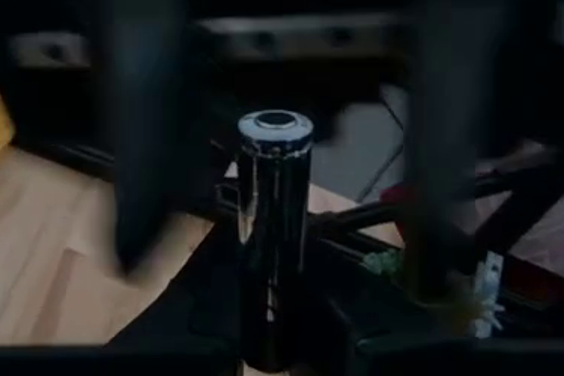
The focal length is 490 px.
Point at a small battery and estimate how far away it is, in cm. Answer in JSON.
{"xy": [275, 130], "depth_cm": 7.3}
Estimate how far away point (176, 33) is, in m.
0.104
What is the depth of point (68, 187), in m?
0.514
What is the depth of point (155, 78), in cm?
9.5
